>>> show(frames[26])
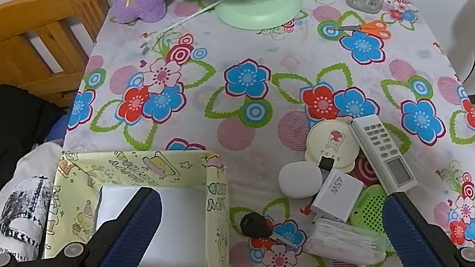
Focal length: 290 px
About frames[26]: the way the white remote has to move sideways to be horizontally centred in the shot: left.
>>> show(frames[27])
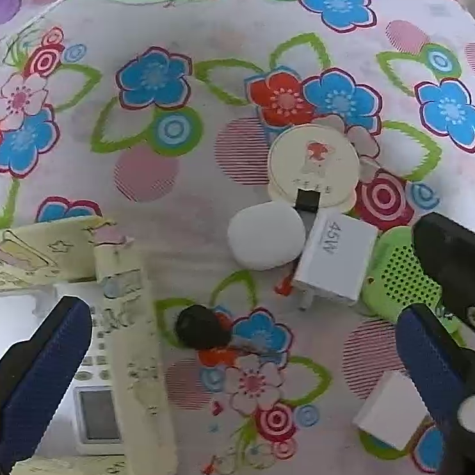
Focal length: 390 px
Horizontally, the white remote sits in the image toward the left.
